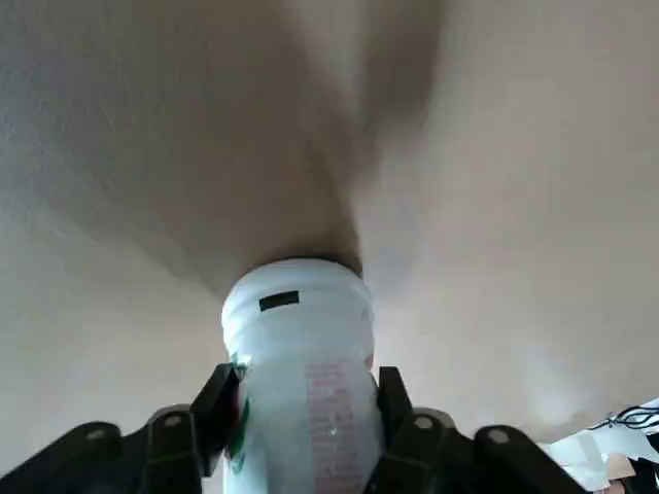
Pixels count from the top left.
**Question:** sideways and vertical correction to aim the gripper at the bottle at x=304, y=360? I need it in cm. Format: JSON Use signs: + is left and down.
**Answer:** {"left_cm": 0.0, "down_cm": -1.8}

